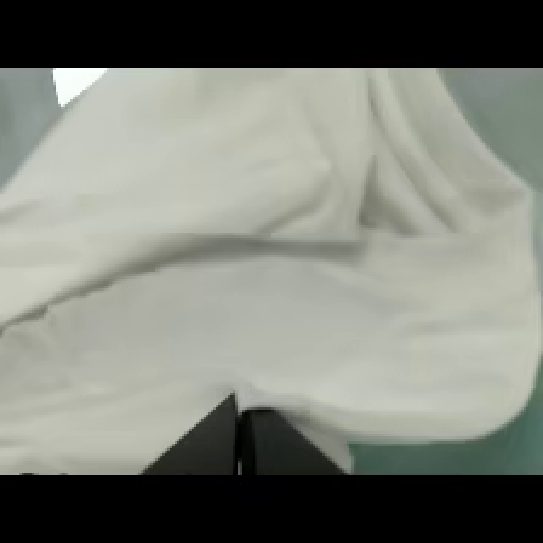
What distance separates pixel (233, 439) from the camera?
15.6 cm.
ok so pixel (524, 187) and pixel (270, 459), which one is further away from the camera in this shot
Pixel (524, 187).
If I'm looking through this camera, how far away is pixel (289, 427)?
16.1 cm.
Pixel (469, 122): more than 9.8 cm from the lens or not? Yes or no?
Yes.
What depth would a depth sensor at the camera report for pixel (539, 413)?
23.0 cm.
